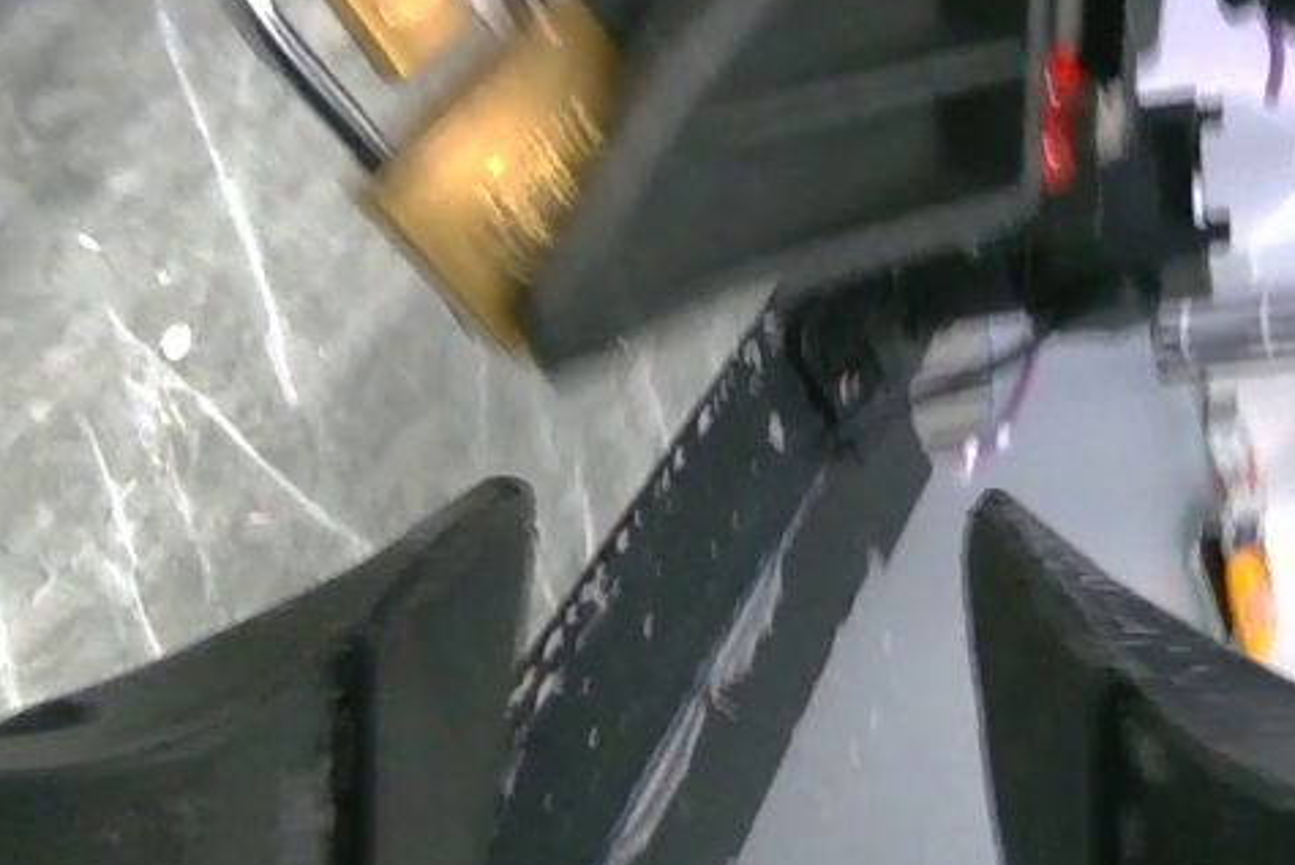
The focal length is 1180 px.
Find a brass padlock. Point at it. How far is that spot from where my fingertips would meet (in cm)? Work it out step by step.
Where the fingertips would meet: pixel (747, 503), depth ≈ 14.9 cm
Brass padlock: pixel (473, 192), depth ≈ 13.6 cm
Forward = object depth − fingertip depth = 13.6 − 14.9 = -1.3 cm
Right of the fingertips ≈ -3.1 cm
Down from the fingertips ≈ -3.7 cm
Distance = √(forward² + right² + down²) = √((-1.3)² + (-3.1)² + (-3.7)²) = 5.0 cm
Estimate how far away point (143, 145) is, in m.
0.28
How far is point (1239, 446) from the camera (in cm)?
92.3
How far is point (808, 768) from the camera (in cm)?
44.9
